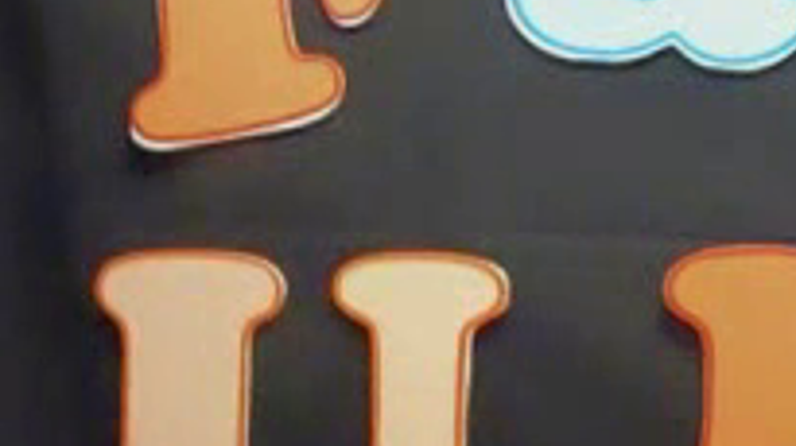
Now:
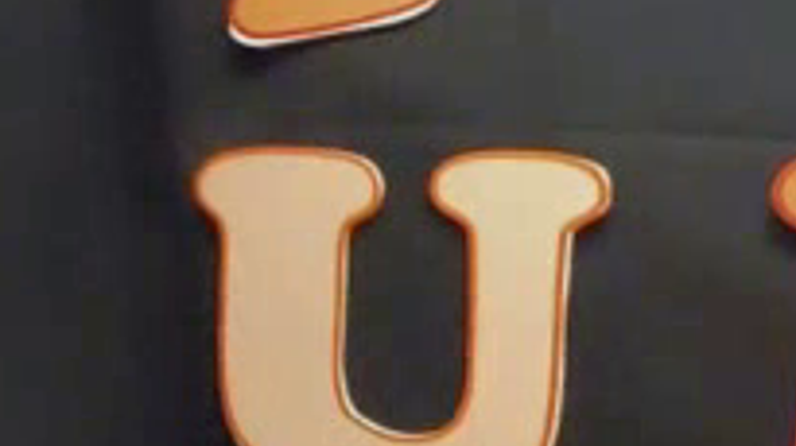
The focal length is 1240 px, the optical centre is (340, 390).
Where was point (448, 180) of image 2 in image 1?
[350, 281]
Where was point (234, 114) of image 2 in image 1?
[136, 217]
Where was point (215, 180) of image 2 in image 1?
[116, 283]
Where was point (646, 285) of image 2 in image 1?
[542, 379]
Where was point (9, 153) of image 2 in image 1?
out of view
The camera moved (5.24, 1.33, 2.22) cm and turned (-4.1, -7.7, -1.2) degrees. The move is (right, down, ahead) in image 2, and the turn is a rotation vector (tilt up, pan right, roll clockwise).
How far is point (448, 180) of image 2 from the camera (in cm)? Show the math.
Match in image 1: (350, 281)
Lens distortion: too large to triangulate
Estimated depth ≈ 86.1 cm
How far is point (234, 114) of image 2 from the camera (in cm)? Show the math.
Match in image 1: (136, 217)
Lens distortion: too large to triangulate
Estimated depth ≈ 93.6 cm
